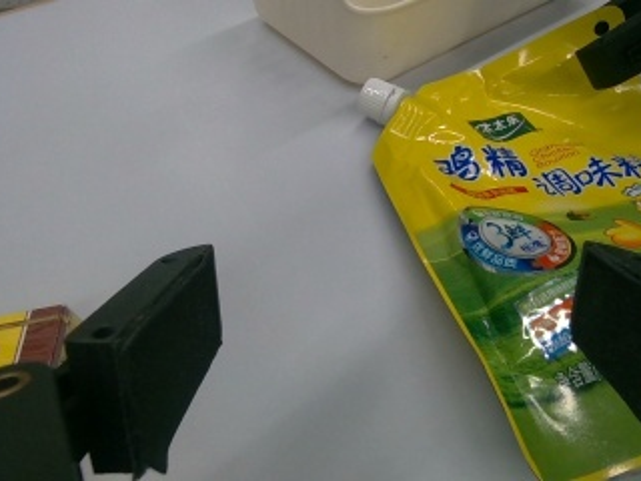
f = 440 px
> For the log: distance between the spot at pixel (245,117) and the spot at pixel (89,359)? Report lengths in centimeters. Roughly is fine. Leave out the unit.
21
> In the actual world, the spot at pixel (55,347) is how far from the spot at pixel (379,435)? Report lengths in centimeters. Roughly is fine. Leave out the unit.
11
> Report the depth value at the spot at pixel (89,359). Report lengths in centimeters. Roughly is fine. Leave out the unit.
6
> I'd like the distance from the camera to the spot at pixel (245,117). Report lengths in centimeters. Roughly is fine. Leave out the unit.
25
> The spot at pixel (379,435) vs the spot at pixel (93,333): is the first one nearer the camera?
no
> quick q: the spot at pixel (119,359) farther from cam than the spot at pixel (541,361)?
no
> What distance is the spot at pixel (55,347) from the camera at? Report lengths in centimeters. Roughly is fine. Leave out the unit.
15
> Please determine how far apart the spot at pixel (541,361) and the spot at pixel (119,359) are. Report lengths in centimeters. Roughly is fine. Leave out the unit.
12
